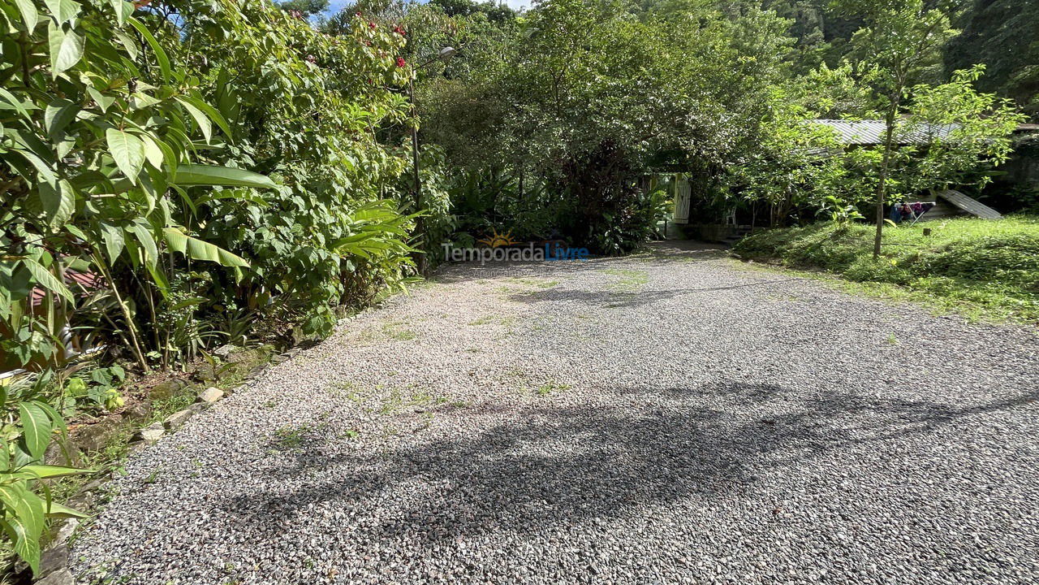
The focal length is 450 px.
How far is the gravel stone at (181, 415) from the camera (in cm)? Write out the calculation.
Endpoints: (164, 427), (204, 404)
Actual size ≈ 25.2 cm
Size in the image = √((204 - 164)² + (427 - 404)²) = 46 px
Distance = focal length · actual size / size in the image = 450 · 25.2 / 46 = 246.5 cm
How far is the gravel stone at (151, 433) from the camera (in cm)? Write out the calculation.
Endpoints: (135, 441), (164, 426)
Actual size ≈ 16.2 cm
Size in the image = √((164 - 135)² + (441 - 426)²) = 33 px
Distance = focal length · actual size / size in the image = 450 · 16.2 / 33 = 220.9 cm
